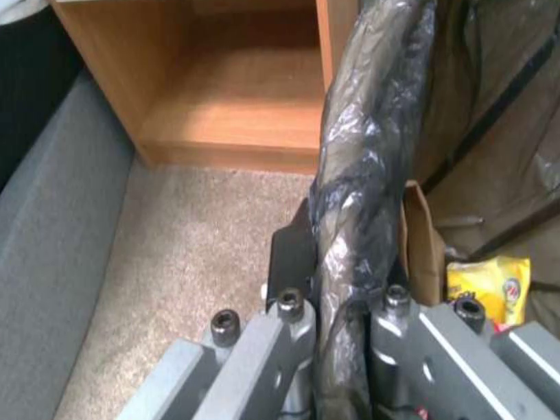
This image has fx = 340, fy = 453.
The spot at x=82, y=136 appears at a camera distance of 22.2 in.
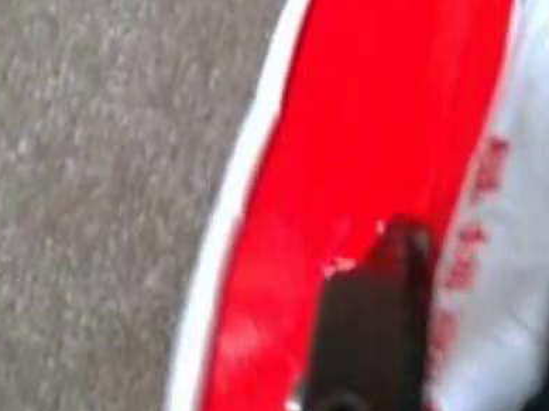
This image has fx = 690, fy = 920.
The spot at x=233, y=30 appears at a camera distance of 7.1 in.
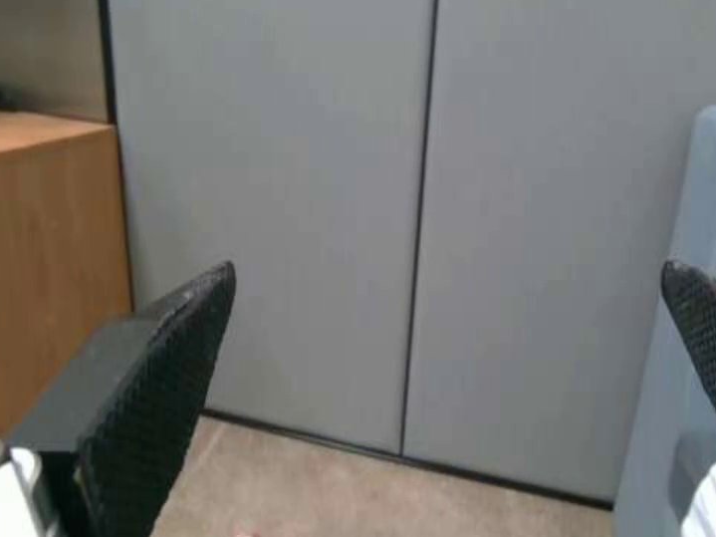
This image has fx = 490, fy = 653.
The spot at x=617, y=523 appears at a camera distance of 31.7 in.
